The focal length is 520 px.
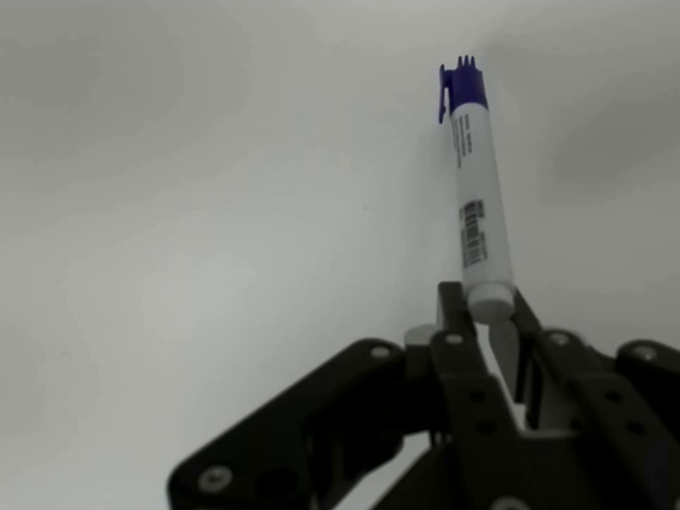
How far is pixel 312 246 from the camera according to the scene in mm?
282

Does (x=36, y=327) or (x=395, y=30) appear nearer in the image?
(x=395, y=30)

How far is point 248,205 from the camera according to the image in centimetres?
28.3

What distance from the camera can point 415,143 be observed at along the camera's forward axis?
0.860 ft

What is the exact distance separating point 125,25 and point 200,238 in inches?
4.43

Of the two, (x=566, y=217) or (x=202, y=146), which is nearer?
(x=566, y=217)

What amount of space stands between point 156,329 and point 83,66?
14.4 centimetres

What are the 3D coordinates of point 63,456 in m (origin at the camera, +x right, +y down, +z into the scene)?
(-0.167, 0.122, 0.332)

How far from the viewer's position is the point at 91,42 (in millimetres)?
278

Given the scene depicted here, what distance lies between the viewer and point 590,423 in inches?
3.51

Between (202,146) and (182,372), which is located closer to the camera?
(202,146)

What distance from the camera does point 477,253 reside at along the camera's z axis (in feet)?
0.503

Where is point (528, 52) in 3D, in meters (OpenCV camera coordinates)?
(0.091, -0.098, 0.245)

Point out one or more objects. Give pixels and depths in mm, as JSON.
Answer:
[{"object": "marker", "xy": [480, 185], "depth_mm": 170}]

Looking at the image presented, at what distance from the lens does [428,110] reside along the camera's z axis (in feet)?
0.846

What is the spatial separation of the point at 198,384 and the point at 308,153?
0.484 feet

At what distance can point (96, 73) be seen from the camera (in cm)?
28.1

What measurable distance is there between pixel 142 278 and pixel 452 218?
17.4cm
